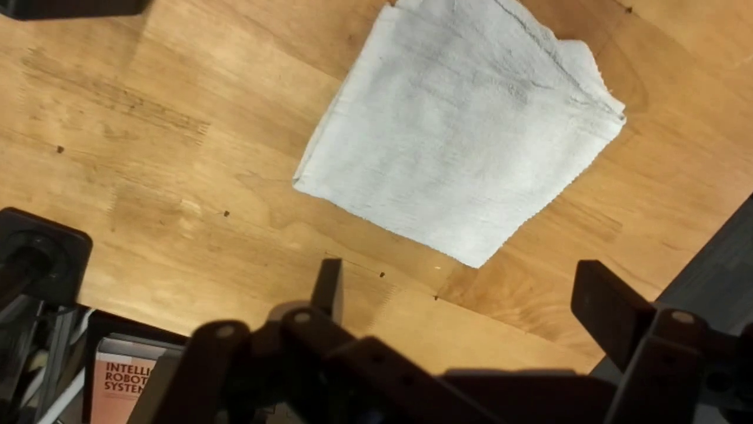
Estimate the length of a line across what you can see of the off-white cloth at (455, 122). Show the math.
True size ~ 22.3 cm
Endpoints: (353, 65), (567, 184)
Size in the image = sqrt((567 - 353)**2 + (184 - 65)**2) = 245 px
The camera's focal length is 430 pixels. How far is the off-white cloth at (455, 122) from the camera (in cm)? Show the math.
Distance = focal length * true size / size in the image = 430 * 22.3 / 245 = 39.1 cm
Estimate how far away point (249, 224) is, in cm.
40.1
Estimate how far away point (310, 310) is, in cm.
11.7
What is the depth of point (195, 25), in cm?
32.5
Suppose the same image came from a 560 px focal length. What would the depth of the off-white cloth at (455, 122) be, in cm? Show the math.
Distance = focal length * true size / size in the image = 560 * 22.3 / 245 = 51.0 cm
